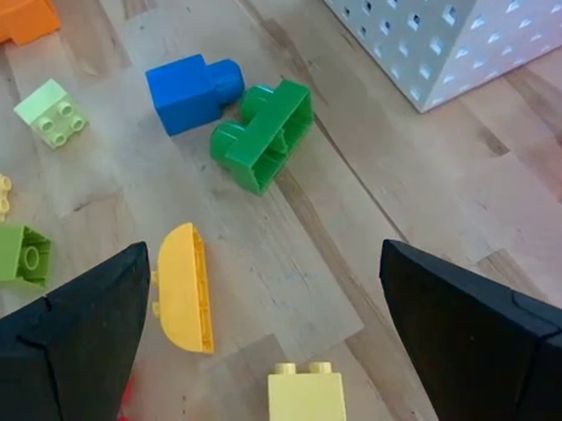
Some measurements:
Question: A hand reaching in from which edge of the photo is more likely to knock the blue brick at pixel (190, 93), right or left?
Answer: Left.

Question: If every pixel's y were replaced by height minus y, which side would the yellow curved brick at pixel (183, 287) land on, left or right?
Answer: Left.

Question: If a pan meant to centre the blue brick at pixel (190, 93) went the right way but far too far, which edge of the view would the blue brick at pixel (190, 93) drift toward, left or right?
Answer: Right.

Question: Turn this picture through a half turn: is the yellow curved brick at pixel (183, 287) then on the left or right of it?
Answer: Right.

